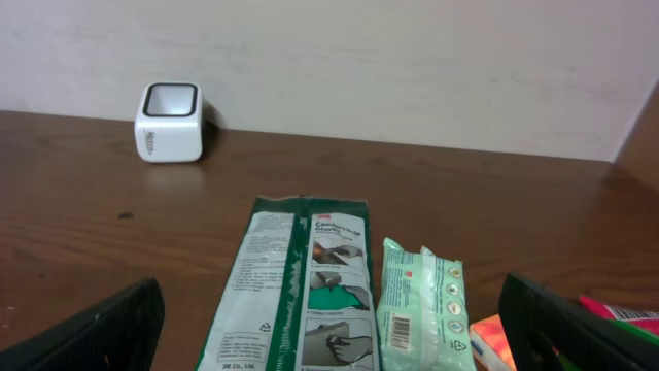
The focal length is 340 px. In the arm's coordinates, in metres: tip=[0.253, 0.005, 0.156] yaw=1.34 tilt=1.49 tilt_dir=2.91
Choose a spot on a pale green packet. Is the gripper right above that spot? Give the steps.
Pale green packet: pixel (422, 309)
Spot straight below the gripper: below the picture
Offset right in the picture ≈ 0.089 m
Offset up in the picture ≈ 0.129 m
Picture right, in the arm's axes = (cos(yaw), sin(yaw)) = (cos(1.34), sin(1.34)) = (0.229, 0.973)
Picture up, in the arm's axes = (-sin(yaw), cos(yaw)) = (-0.973, 0.229)
Move = offset right × picture right + offset up × picture up = 0.089 × (0.229, 0.973) + 0.129 × (-0.973, 0.229) = (-0.105, 0.116) m
Target = tip + move = (0.253, 0.005) + (-0.105, 0.116) = (0.148, 0.121) m
Distance to move = √((-0.105)² + 0.116²) = 0.156 m
Lined up (within 0.02 m)? 0.156 ≥ 0.02, so no
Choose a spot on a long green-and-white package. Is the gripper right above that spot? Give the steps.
Long green-and-white package: pixel (293, 323)
Spot straight below the gripper: below the picture
Offset right in the picture ≈ -0.017 m
Offset up in the picture ≈ 0.109 m
Picture right, in the arm's axes = (cos(yaw), sin(yaw)) = (cos(1.34), sin(1.34)) = (0.229, 0.973)
Picture up, in the arm's axes = (-sin(yaw), cos(yaw)) = (-0.973, 0.229)
Move = offset right × picture right + offset up × picture up = -0.017 × (0.229, 0.973) + 0.109 × (-0.973, 0.229) = (-0.110, 0.008) m
Target = tip + move = (0.253, 0.005) + (-0.110, 0.008) = (0.143, 0.013) m
Distance to move = √((-0.110)² + 0.008²) = 0.110 m
Lined up (within 0.02 m)? 0.110 ≥ 0.02, so no
